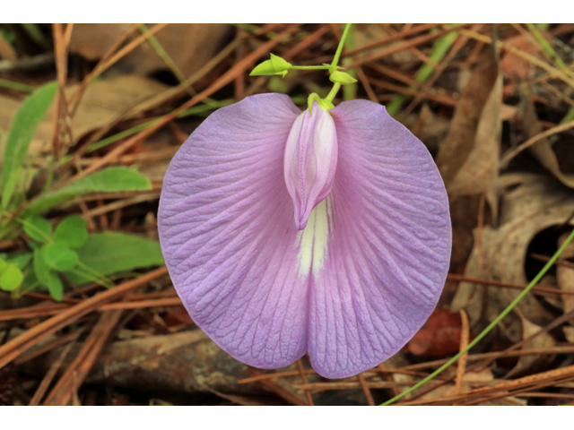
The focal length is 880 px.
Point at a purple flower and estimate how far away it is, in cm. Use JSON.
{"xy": [306, 234], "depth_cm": 10.5}
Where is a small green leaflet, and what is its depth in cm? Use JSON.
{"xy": [91, 186], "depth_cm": 12.0}
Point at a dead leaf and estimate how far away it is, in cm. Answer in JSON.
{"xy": [474, 135], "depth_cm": 13.1}
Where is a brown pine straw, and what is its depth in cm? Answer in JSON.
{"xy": [184, 107], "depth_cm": 14.7}
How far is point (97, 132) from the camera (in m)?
0.148
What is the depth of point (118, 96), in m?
0.153
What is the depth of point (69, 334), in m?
0.120
